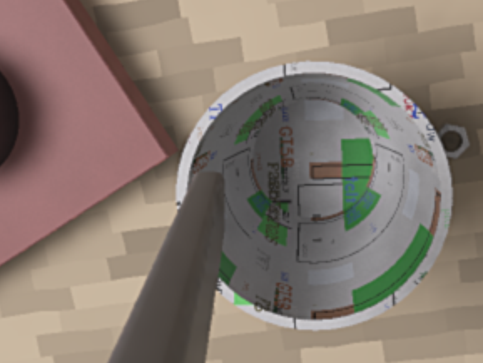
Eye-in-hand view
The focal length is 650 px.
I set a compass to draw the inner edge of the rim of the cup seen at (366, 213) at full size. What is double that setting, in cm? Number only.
5.8

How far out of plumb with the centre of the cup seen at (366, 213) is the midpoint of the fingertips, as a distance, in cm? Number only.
1.6

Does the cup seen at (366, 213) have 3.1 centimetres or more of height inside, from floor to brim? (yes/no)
yes

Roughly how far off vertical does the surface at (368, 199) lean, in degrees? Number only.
14

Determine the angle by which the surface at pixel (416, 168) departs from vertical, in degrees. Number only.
9

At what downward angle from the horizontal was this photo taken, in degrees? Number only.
77

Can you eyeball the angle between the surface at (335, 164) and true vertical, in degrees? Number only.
90

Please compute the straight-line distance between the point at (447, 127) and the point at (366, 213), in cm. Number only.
3.6

